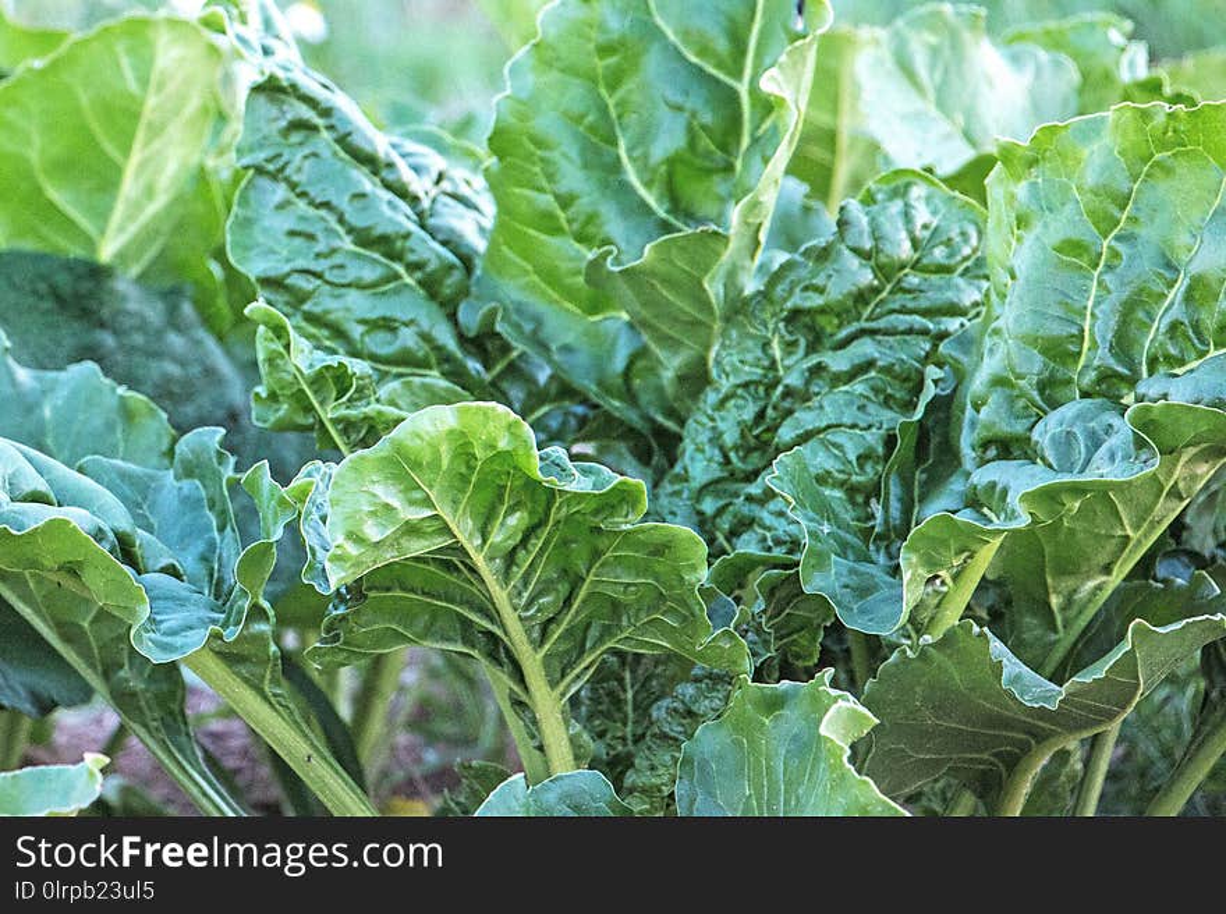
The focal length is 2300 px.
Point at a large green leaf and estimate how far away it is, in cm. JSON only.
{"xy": [829, 389], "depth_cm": 96.6}
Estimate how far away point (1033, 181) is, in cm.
88.4
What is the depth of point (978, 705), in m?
0.886
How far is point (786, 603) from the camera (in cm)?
93.6
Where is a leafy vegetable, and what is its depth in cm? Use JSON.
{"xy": [507, 563], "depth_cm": 87.1}
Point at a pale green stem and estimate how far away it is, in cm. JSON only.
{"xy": [283, 737], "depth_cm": 94.0}
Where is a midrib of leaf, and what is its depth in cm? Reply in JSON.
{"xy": [517, 644], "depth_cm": 90.2}
